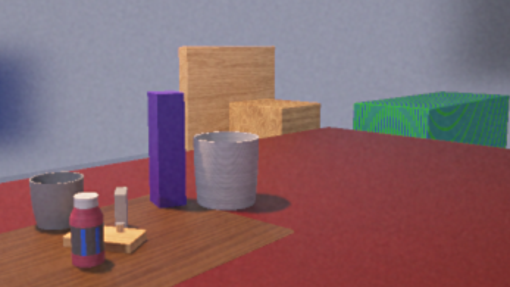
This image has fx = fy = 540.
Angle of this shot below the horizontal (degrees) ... 10
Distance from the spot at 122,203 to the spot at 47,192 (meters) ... 0.116
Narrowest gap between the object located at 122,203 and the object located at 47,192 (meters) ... 0.056
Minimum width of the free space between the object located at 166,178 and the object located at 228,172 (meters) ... 0.017
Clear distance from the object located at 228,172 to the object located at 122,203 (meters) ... 0.146
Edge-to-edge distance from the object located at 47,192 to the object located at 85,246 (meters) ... 0.113
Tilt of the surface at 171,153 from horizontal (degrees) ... 90
